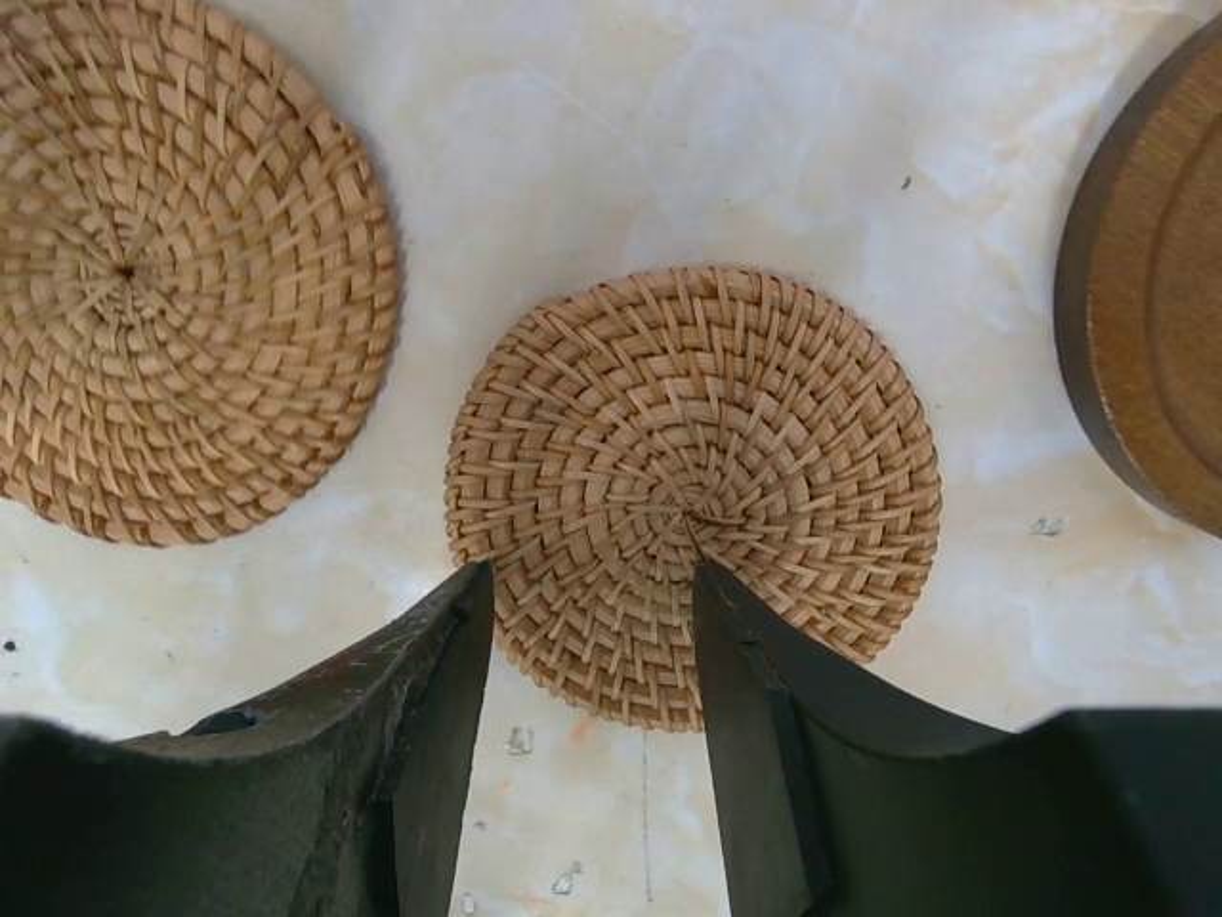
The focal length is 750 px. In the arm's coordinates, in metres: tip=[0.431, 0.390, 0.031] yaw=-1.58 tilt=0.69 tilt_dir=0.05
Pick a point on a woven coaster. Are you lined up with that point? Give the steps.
Woven coaster: at (201, 266)
Where the gripper would land if it went straight down: (593, 561)
Offset right in the picture: about -0.076 m
Offset up in the picture: about 0.057 m
Picture right, in the arm's axes = (cos(yaw), sin(yaw)) = (cos(-1.58), sin(-1.58)) = (-0.009, -1.000)
Picture up, in the arm's axes = (-sin(yaw), cos(yaw)) = (1.000, -0.009)
Move = offset right * picture right + offset up * picture up = -0.076 * (-0.009, -1.000) + 0.057 * (1.000, -0.009) = (0.058, 0.075) m
Goal = tip + move = (0.431, 0.390) + (0.058, 0.075) = (0.489, 0.465) m
Distance to move = sqrt(0.058^2 + 0.075^2) = 0.095 m
Lined up (within 0.02 m)? 0.095 >= 0.02, so no
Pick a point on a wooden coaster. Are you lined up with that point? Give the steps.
Wooden coaster: at (1138, 272)
Where the gripper would land if it went straight down: (593, 561)
Offset right in the picture: about 0.096 m
Offset up in the picture: about 0.057 m
Picture right, in the arm's axes = (cos(yaw), sin(yaw)) = (cos(-1.58), sin(-1.58)) = (-0.009, -1.000)
Picture up, in the arm's axes = (-sin(yaw), cos(yaw)) = (1.000, -0.009)
Move = offset right * picture right + offset up * picture up = 0.096 * (-0.009, -1.000) + 0.057 * (1.000, -0.009) = (0.056, -0.097) m
Goal = tip + move = (0.431, 0.390) + (0.056, -0.097) = (0.487, 0.293) m
Distance to move = sqrt(0.056^2 + (-0.097)^2) = 0.112 m
Lined up (within 0.02 m)? 0.112 >= 0.02, so no
